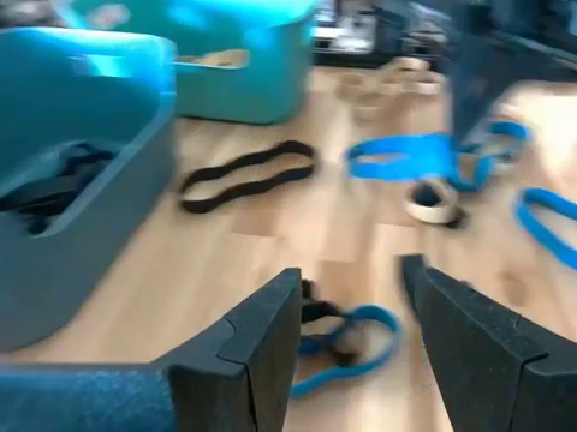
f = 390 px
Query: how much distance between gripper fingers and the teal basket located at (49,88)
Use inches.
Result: 16.9 inches
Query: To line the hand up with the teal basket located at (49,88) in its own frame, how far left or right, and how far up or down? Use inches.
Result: left 11.5 inches; up 1.9 inches
